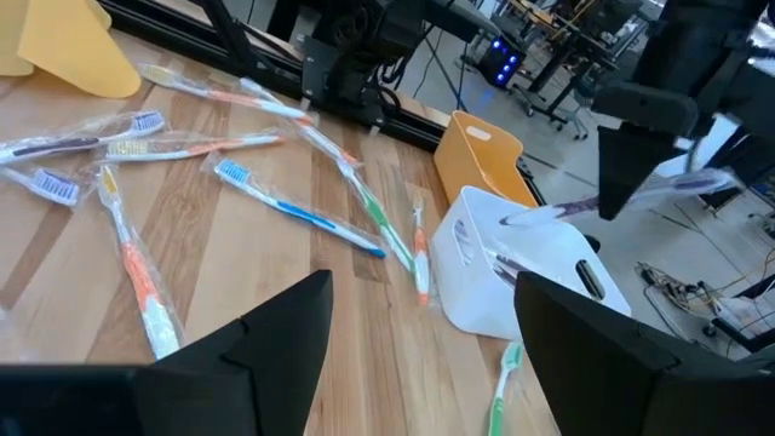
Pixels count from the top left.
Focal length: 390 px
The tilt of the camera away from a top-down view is 54°.
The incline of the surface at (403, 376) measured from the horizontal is 0°.
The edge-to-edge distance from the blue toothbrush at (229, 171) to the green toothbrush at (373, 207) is 39 mm.
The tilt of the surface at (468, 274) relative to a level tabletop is 86°.
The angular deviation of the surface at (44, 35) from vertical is 48°.
